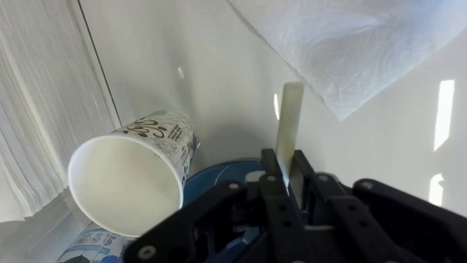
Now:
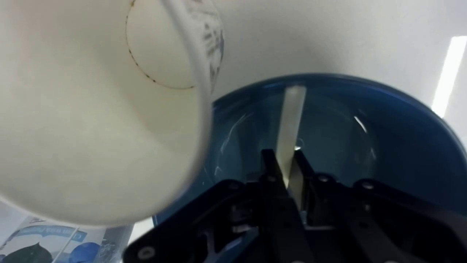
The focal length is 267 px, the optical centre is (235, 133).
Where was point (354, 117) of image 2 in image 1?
hidden
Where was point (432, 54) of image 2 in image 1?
[311, 131]
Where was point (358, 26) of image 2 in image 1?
[265, 118]
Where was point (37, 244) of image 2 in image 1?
[81, 255]
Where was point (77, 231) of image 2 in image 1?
[103, 247]
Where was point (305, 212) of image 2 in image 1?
on the gripper
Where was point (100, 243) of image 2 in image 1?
[118, 256]
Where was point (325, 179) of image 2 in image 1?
on the gripper
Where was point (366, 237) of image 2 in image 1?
on the gripper
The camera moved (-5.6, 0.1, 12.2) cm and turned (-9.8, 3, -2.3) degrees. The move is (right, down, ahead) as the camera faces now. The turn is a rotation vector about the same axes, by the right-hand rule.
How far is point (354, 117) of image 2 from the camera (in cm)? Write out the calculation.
In image 1: hidden, so can't triangulate
Depth by eye ≈ 16.7 cm
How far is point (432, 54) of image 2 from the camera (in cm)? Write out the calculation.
In image 1: (311, 131)
Lens distortion: small
Corrected for the turn = (311, 131) rotated by (9.8, -3, 2.3) degrees = (298, 88)
Shift in x = 298 − 432 = -134 px
Pixels from centre = 298 − 235 = 63 px
Depth = (focal length × move right − pixels from centre × move ahead) ÷ shift = (267 × (-5.6) − 63 × 12.2) ÷ (-134) = (-1495.2 − 768.6) ÷ (-134) = -2263.8 ÷ (-134) = 16.9 cm
